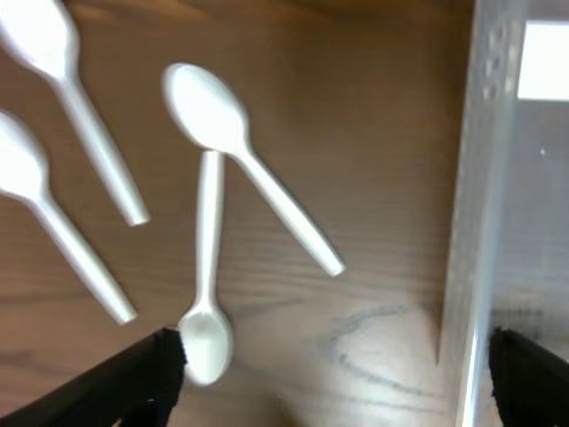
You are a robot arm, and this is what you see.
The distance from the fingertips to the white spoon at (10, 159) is 27.0 cm.
